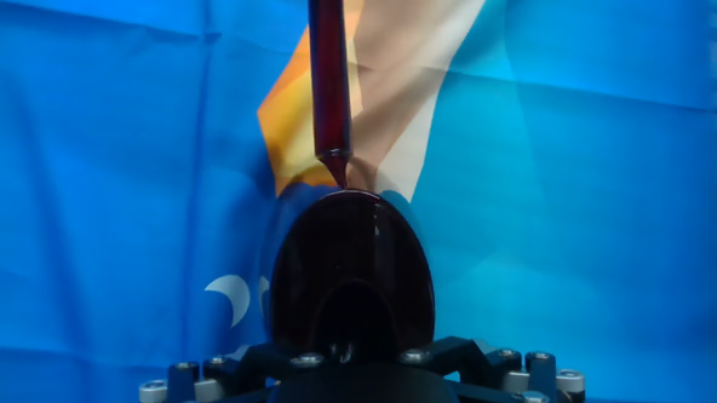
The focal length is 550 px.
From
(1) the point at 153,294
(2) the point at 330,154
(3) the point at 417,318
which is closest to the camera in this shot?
(3) the point at 417,318

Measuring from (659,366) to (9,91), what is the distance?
486mm

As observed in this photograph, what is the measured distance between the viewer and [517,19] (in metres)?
0.394

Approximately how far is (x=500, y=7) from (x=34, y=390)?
41.1cm

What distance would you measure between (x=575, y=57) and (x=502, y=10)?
0.211 feet

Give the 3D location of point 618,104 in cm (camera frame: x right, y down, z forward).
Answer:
(18.9, -7.1, 39.5)

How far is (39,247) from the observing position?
372 millimetres

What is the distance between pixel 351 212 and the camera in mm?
223

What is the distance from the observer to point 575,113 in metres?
0.393

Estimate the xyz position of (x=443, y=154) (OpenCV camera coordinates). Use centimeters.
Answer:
(6.1, -3.4, 38.7)

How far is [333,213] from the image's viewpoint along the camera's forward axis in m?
0.223

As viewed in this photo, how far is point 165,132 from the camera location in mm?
381

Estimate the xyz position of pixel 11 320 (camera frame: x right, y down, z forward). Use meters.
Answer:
(-0.228, 0.078, 0.368)

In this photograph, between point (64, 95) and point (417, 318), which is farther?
point (64, 95)

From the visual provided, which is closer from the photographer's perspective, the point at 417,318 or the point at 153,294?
the point at 417,318

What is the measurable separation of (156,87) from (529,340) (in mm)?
312

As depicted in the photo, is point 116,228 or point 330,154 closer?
point 330,154

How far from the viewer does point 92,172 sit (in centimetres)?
37.7

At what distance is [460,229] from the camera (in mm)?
384

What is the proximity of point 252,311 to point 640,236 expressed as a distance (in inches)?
10.90

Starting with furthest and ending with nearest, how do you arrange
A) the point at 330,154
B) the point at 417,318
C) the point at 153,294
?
the point at 153,294 → the point at 330,154 → the point at 417,318

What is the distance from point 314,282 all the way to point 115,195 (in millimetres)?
222

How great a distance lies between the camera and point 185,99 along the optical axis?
0.383m
